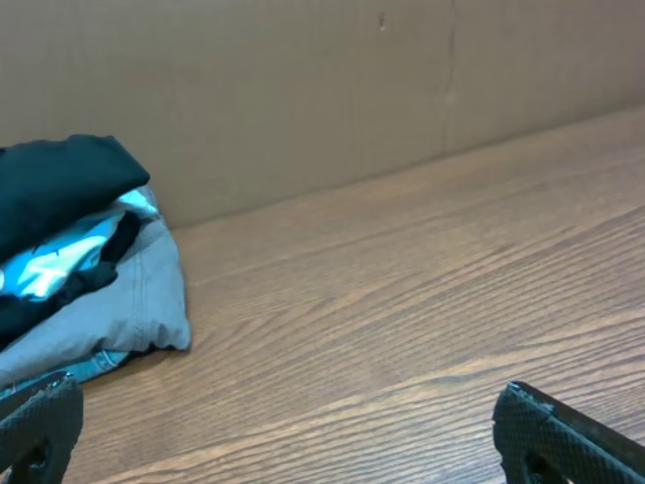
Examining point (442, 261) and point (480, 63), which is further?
point (480, 63)

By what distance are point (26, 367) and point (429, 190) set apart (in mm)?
482

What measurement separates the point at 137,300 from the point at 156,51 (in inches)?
11.76

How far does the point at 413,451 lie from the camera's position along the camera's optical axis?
10.56 inches

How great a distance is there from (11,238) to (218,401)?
209mm

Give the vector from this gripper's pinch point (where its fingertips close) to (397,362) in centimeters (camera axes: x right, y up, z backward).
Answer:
(6.3, -5.7, -23.8)

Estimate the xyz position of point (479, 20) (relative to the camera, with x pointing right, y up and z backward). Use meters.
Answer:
(0.205, 0.292, -0.589)

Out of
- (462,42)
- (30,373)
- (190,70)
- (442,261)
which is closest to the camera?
(30,373)

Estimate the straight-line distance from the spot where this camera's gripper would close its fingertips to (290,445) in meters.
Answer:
0.212

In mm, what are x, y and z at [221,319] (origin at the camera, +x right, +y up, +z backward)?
(-97, -74, -411)

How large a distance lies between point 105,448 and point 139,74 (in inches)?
15.80

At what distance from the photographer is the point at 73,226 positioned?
14.97 inches

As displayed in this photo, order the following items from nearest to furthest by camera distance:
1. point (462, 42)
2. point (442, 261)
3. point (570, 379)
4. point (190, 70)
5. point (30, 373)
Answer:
point (570, 379)
point (30, 373)
point (442, 261)
point (190, 70)
point (462, 42)

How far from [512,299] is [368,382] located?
147 millimetres

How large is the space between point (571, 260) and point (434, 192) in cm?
20.3

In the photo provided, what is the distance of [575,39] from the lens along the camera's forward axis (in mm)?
649

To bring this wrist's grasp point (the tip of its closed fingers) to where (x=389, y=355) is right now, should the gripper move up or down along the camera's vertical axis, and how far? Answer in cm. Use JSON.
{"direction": "down", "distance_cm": 5.3}

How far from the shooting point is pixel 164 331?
35.7cm

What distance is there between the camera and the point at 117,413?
32.6 cm

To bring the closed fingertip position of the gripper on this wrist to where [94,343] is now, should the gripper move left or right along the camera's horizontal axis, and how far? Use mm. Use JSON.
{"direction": "left", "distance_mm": 172}

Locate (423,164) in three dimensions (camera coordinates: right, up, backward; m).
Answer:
(0.150, 0.116, -0.667)

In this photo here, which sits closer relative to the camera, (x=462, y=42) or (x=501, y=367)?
(x=501, y=367)

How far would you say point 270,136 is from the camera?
580 mm

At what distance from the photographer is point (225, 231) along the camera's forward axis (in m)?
0.576

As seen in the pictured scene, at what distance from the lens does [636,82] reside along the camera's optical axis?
0.718m

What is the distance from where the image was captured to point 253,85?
21.25 inches
